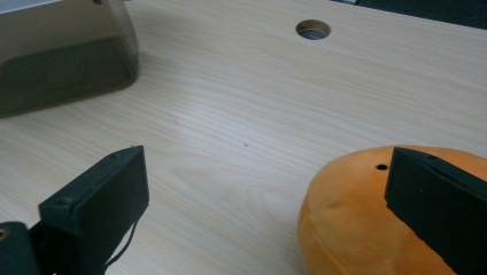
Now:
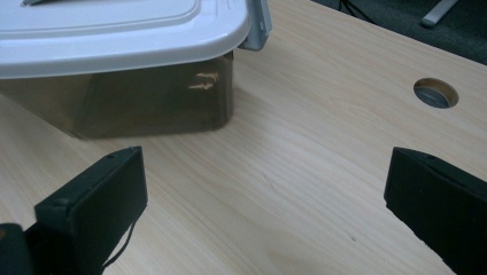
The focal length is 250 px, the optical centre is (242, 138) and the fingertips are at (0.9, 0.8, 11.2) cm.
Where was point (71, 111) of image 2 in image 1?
out of view
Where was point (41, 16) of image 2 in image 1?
out of view
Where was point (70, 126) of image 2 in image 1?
out of view
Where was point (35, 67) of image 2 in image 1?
out of view
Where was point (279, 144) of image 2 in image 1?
[182, 89]
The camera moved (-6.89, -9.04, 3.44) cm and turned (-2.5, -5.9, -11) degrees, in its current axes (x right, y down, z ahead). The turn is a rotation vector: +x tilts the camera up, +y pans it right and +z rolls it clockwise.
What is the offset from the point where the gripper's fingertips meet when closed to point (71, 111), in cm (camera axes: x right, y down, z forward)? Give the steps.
Match in image 1: out of view, so can't triangulate
Depth by eye ≈ 24.0 cm
Right of the camera ≈ -16.6 cm
Down from the camera ≈ -2.6 cm
Offset = (right, down, depth) - fingertips = (-16.6, -2.6, 24.0) - (0.9, 0.8, 11.2) = (-17.5, -3.4, 12.8) cm
Is that point where the fingertips would close? no
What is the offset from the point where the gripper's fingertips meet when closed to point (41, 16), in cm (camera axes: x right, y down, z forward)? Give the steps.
Match in image 1: out of view, so can't triangulate
Depth by eye ≈ 19.1 cm
Right of the camera ≈ -15.5 cm
Down from the camera ≈ -9.4 cm
Offset = (right, down, depth) - fingertips = (-15.5, -9.4, 19.1) - (0.9, 0.8, 11.2) = (-16.4, -10.2, 7.9) cm
Is that point where the fingertips would close? no
